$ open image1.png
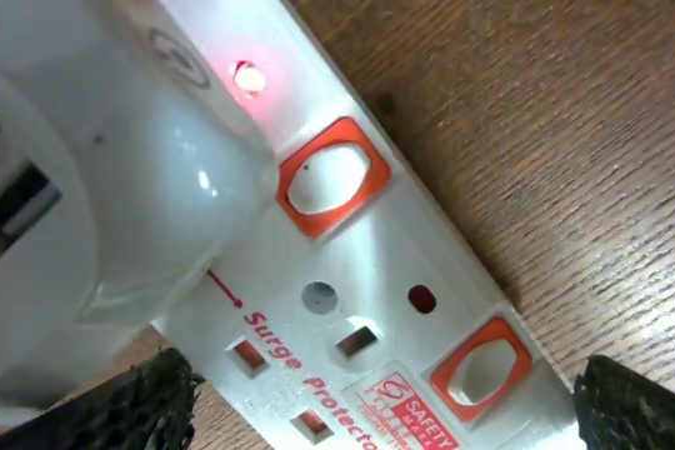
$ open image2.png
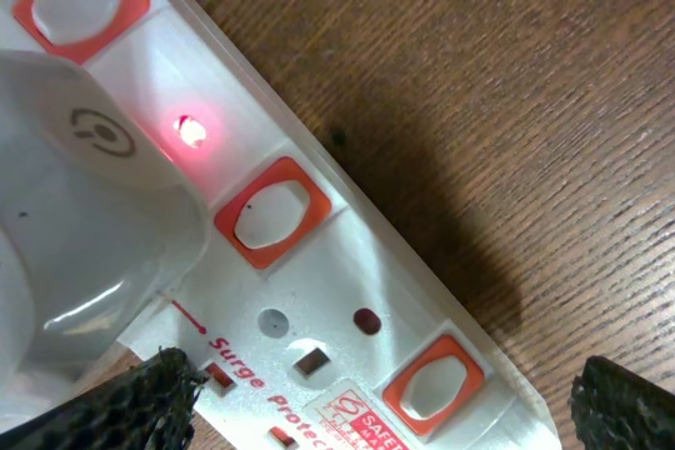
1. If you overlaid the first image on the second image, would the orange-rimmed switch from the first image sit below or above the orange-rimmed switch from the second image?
above
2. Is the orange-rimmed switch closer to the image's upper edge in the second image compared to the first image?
no
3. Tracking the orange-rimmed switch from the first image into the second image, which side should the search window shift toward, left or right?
right
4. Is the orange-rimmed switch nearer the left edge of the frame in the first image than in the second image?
yes
